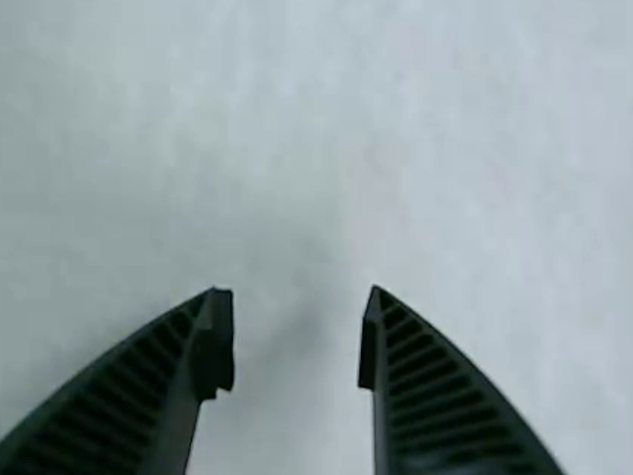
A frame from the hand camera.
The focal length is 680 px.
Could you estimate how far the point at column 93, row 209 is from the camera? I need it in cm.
14.8 cm.
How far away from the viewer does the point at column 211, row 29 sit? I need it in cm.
14.6 cm.
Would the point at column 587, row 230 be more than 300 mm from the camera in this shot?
No.
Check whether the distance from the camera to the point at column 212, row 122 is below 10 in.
Yes.
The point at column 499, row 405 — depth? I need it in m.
0.099 m.
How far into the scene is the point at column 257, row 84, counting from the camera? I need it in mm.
146 mm.
